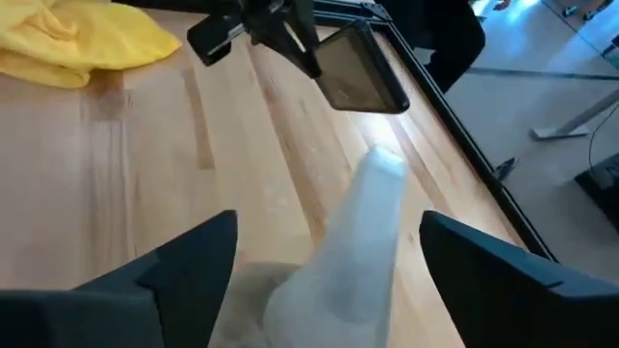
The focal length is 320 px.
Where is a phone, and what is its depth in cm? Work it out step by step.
Pixel: (360, 86)
Endpoints: (332, 34), (373, 111)
Apparent span = √((373 − 332)² + (111 − 34)²) = 87 px
Physical span ≈ 7.1 cm
Depth = focal length × physical span ÷ apparent span = 320 × 7.1 ÷ 87 = 26.1 cm
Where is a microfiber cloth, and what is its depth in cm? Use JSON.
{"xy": [68, 38], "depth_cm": 38.5}
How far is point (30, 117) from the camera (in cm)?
34.3
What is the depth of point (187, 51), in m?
0.475
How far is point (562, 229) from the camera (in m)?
1.811
